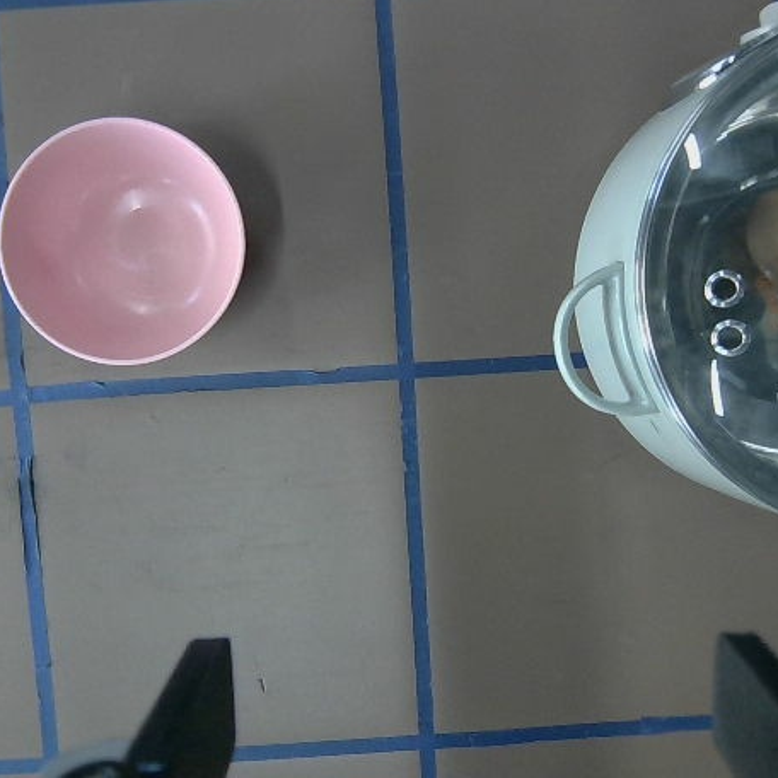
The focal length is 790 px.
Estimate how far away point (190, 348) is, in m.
0.488
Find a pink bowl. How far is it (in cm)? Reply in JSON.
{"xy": [120, 227], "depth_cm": 47.6}
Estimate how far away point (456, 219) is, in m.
0.485
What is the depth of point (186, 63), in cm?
47.8
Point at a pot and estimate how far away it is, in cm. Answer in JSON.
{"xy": [756, 301], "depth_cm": 42.8}
